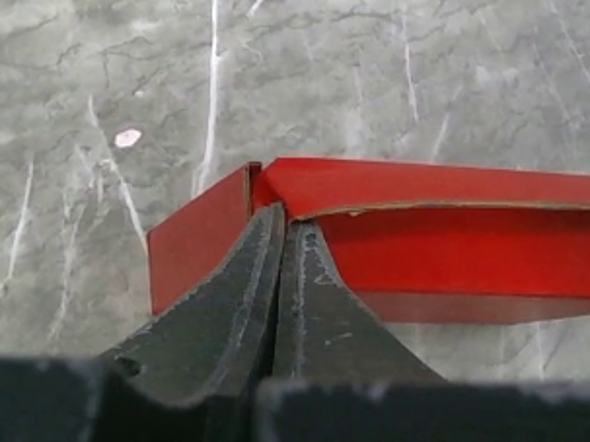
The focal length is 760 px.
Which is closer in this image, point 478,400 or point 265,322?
point 478,400

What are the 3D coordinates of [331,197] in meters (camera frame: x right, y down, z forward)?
(0.007, -0.005, 0.145)

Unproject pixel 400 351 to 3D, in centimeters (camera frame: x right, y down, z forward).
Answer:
(1.2, 1.4, 8.5)

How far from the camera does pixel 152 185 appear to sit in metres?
0.230

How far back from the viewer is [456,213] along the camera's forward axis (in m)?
0.166

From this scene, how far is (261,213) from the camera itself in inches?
5.75

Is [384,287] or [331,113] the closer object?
[384,287]

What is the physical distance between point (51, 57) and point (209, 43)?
0.166ft

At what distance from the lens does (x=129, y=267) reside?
0.221 meters

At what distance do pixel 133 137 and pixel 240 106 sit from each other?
0.037 meters

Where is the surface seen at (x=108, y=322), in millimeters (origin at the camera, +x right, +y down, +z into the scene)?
(-51, 27, 215)

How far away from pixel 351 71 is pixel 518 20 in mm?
90

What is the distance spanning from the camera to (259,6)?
260 millimetres

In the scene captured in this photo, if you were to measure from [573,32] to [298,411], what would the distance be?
0.327 metres

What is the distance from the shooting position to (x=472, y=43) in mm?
296

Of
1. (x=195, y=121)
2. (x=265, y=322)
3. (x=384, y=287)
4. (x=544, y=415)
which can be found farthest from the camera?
(x=195, y=121)

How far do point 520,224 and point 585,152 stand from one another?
153 mm

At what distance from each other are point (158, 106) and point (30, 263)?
2.41 inches

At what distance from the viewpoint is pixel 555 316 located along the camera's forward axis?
0.221 meters

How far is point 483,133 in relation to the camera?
288 millimetres

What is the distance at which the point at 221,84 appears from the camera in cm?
24.7

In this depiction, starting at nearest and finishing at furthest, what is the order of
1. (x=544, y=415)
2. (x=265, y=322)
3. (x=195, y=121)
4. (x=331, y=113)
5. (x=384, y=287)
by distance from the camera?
(x=544, y=415)
(x=265, y=322)
(x=384, y=287)
(x=195, y=121)
(x=331, y=113)

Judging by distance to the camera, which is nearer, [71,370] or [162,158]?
[71,370]
